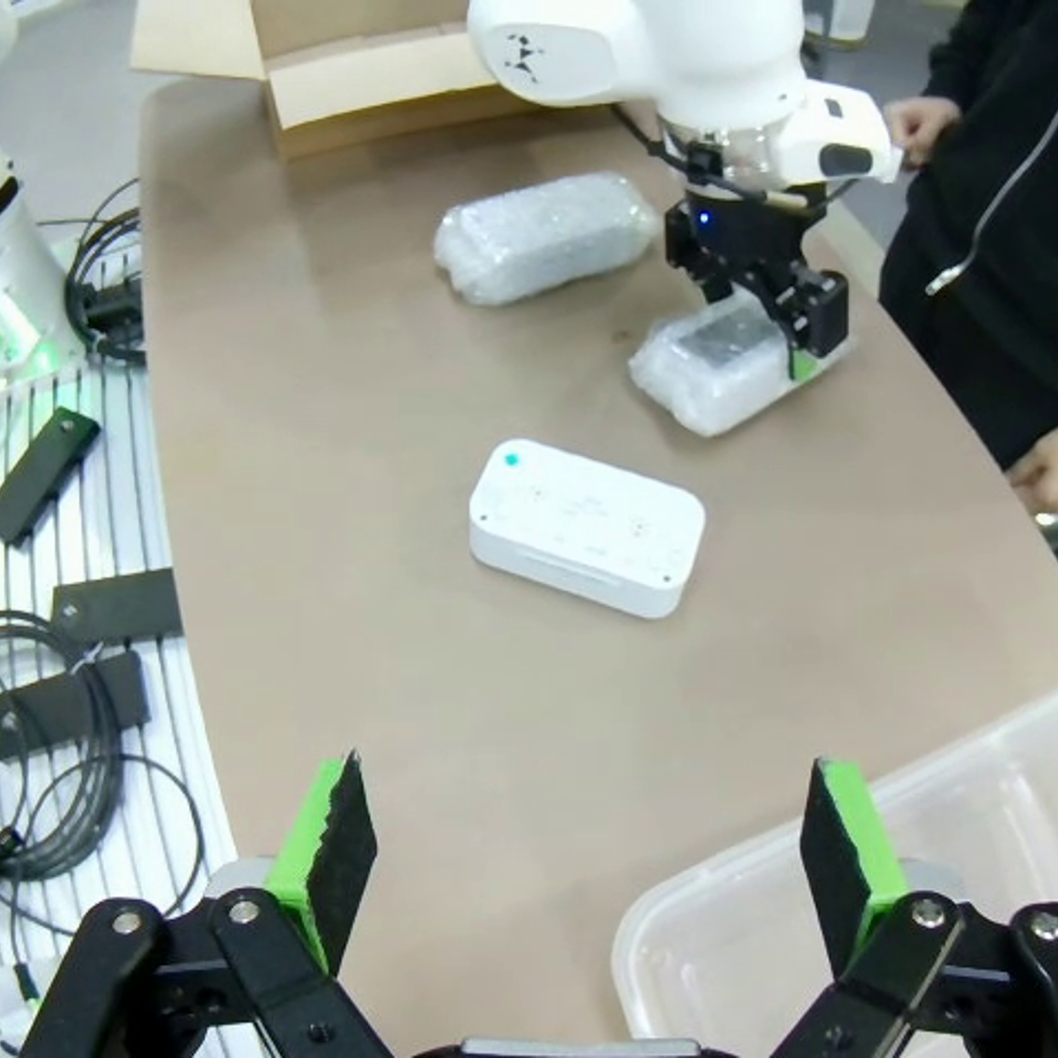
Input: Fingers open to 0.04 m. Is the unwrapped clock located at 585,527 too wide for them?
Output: Yes
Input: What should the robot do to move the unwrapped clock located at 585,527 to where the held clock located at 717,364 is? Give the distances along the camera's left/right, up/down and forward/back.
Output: Right: 0.091 m, up: 0.109 m, forward: 0.051 m
